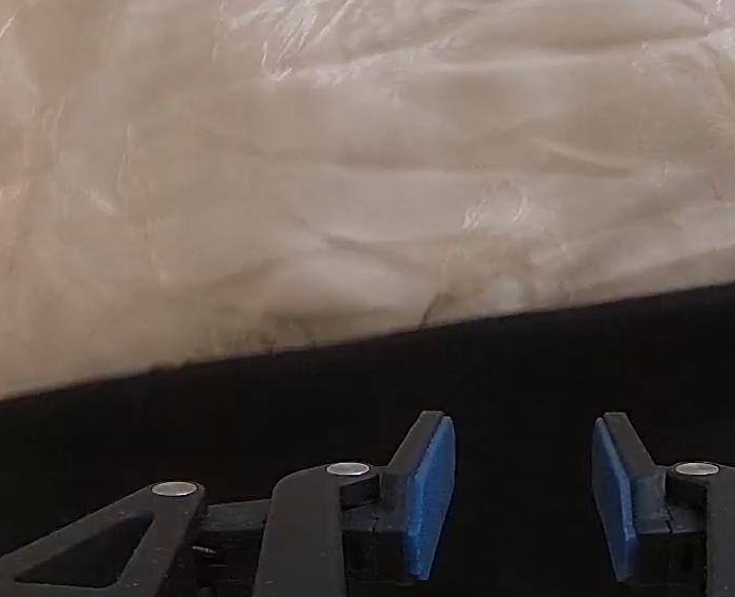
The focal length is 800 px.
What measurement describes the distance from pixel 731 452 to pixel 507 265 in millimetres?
95

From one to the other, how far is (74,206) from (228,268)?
8.5 centimetres

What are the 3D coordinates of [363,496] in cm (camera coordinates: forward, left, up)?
(10.6, 0.1, -2.7)

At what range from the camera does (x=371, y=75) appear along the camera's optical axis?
0.29 meters

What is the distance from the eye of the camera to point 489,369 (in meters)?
0.24

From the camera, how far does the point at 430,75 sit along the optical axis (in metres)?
0.29

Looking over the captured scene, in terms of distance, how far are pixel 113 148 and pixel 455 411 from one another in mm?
184

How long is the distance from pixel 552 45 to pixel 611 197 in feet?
0.21

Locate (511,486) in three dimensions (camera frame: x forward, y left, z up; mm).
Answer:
(234, -43, -58)

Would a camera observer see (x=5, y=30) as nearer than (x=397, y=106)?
No

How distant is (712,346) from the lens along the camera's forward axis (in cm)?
22.7

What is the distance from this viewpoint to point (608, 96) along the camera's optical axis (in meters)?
0.26

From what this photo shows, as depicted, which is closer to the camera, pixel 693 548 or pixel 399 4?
pixel 693 548

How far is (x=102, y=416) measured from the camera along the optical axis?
0.28 m

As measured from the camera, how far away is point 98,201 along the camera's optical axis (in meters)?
0.32

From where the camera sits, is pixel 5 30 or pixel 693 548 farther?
pixel 5 30

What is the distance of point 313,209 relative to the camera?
283 mm

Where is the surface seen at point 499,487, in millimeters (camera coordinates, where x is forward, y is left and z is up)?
(234, -39, -58)

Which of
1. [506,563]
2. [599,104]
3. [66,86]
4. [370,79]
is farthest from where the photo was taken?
[66,86]

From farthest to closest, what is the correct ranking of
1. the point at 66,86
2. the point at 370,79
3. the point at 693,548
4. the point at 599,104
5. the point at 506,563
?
1. the point at 66,86
2. the point at 370,79
3. the point at 599,104
4. the point at 506,563
5. the point at 693,548

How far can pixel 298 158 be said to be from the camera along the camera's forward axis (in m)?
0.29

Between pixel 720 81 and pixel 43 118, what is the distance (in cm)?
29.0

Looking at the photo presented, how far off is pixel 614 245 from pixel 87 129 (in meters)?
0.23
